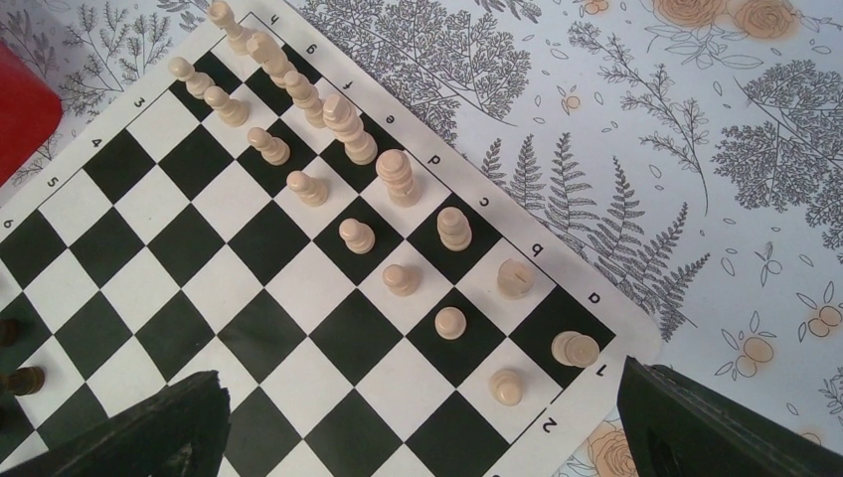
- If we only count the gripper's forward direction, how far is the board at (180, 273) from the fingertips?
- 14.0 centimeters
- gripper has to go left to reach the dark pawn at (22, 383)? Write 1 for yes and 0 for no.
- 1
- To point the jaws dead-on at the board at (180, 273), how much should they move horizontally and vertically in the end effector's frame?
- 14.7 centimeters to the left, 5.1 centimeters down
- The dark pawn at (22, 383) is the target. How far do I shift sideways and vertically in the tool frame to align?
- 22.8 centimeters to the left, 10.0 centimeters down
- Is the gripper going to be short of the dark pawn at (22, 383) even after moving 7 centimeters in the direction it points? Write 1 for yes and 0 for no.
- 1
